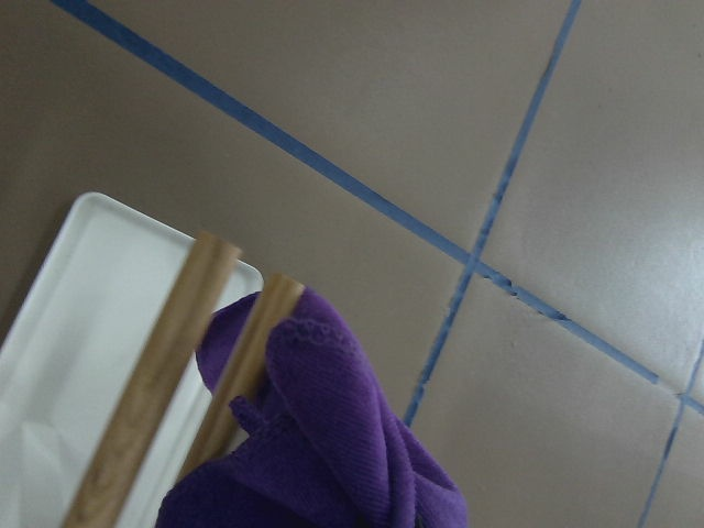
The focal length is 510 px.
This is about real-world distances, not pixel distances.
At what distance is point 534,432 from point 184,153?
0.384 meters

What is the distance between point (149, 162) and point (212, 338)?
14.7 cm

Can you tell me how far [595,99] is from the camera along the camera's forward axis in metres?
0.454

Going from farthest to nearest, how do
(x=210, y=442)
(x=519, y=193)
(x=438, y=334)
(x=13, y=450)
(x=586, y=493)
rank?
(x=586, y=493) > (x=519, y=193) > (x=438, y=334) > (x=13, y=450) > (x=210, y=442)

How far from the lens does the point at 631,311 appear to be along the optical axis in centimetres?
52.5

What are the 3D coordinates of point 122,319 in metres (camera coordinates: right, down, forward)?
(-0.124, 0.028, 0.276)

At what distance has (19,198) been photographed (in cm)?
24.7

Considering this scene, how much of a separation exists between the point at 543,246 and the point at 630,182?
0.134m

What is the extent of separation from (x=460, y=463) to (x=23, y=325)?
333 millimetres

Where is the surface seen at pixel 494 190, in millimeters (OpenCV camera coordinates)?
(112, -60, 406)

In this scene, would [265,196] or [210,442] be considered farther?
[265,196]

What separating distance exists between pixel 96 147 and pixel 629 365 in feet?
1.736

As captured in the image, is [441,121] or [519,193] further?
[519,193]

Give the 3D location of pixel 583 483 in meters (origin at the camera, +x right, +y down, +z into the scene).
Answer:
(0.235, 0.220, 0.519)

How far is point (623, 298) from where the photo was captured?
0.515 meters

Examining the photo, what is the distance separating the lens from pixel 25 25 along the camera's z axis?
0.239m

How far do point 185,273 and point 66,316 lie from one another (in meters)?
0.136

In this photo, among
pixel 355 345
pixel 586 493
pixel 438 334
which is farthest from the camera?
pixel 586 493

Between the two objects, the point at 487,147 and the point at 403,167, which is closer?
the point at 403,167

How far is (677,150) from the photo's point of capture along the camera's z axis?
0.532 meters

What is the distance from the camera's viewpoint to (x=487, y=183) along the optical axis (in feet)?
1.316

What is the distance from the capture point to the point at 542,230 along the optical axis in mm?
440

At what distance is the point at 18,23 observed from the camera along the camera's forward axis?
0.237m
